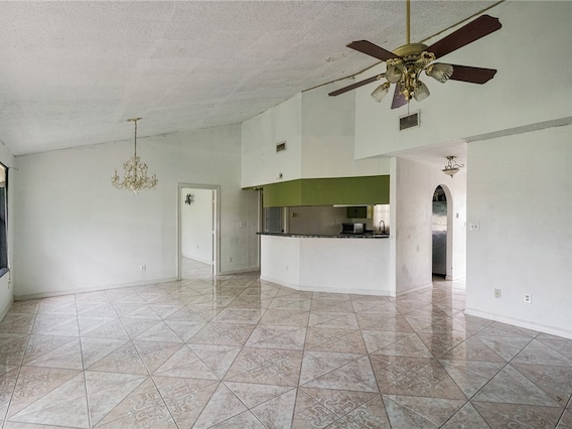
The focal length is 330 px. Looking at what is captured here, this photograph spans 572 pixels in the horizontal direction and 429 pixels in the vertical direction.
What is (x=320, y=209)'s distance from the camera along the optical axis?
7.38 m

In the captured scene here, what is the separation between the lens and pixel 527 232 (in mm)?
4057

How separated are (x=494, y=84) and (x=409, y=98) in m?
1.99

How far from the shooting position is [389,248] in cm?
574

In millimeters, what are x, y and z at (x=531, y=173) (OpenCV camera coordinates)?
(3012, -501, 4006)

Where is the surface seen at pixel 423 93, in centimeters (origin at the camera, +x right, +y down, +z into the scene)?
(113, -99, 267)

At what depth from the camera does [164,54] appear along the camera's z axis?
2830 mm

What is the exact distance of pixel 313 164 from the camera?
6.03m

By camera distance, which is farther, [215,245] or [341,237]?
[215,245]

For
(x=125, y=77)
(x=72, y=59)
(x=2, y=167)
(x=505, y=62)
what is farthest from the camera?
(x=2, y=167)

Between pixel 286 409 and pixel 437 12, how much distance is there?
438 centimetres

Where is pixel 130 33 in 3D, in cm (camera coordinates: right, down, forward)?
(-110, -128, 231)

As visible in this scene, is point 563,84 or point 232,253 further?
point 232,253

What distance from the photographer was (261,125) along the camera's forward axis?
7.18m

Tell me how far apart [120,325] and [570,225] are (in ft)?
18.3

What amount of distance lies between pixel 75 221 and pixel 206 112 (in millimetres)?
3109

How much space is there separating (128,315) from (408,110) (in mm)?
5087

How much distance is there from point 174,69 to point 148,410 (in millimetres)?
2984

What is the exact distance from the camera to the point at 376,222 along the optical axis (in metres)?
6.98

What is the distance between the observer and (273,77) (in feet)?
15.2

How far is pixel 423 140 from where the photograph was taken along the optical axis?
4.74 metres

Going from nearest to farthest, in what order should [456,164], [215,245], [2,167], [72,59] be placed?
[72,59], [2,167], [456,164], [215,245]
